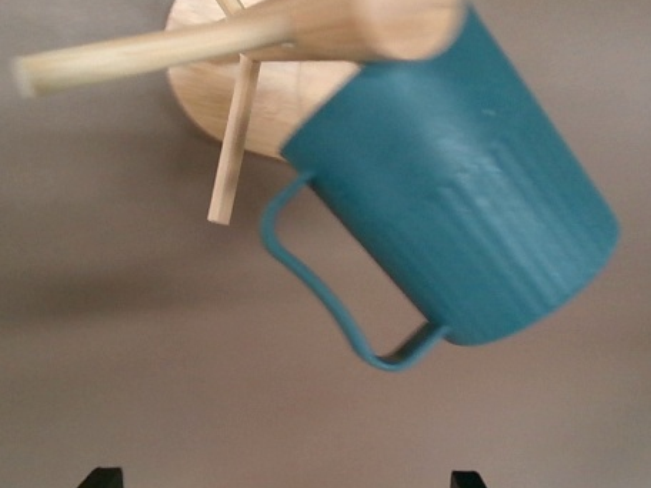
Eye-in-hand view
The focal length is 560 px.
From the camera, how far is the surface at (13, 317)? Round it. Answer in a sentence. From where the picture was taken, the surface at (13, 317) is about 39 centimetres away.
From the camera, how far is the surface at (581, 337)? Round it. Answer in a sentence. From where the picture was taken, the surface at (581, 337) is about 59 centimetres away.
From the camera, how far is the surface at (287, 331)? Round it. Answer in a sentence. From where the picture was taken, the surface at (287, 331) is about 47 centimetres away.
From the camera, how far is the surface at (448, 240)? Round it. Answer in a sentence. From where the picture was taken, the surface at (448, 240) is about 17 centimetres away.
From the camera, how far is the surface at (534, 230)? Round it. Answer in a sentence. From where the picture was taken, the surface at (534, 230) is about 17 centimetres away.
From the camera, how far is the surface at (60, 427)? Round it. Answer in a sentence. From where the picture was taken, the surface at (60, 427) is about 43 centimetres away.
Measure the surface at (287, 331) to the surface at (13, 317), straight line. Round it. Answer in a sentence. The estimated distance from the surface at (13, 317) to the surface at (287, 331) is 21 centimetres.
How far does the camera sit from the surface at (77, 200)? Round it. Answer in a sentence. The camera sees the surface at (77, 200) at a depth of 38 centimetres.
